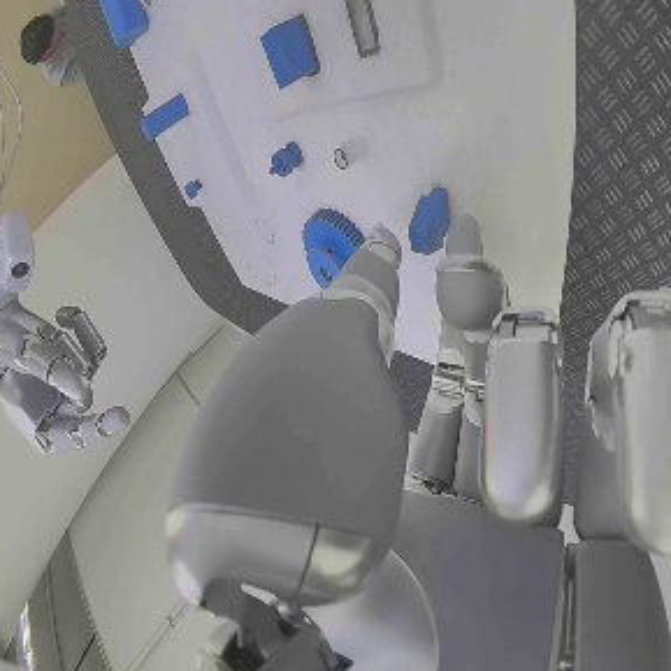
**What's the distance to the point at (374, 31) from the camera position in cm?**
9.9

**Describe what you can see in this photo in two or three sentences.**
A grey robot hand reaches over a white surface with several blue parts scattered on it, including a toothed wheel and some blocks. Another robot hand is visible at the left edge. There is dark, textured material along the sides of the surface.

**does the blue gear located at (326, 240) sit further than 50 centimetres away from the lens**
no

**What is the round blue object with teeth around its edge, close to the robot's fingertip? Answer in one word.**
Gear

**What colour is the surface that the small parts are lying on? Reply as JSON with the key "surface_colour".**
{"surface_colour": "white"}

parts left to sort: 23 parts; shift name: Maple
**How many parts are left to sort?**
23 parts

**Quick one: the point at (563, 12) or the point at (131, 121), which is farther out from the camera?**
point at (131, 121)

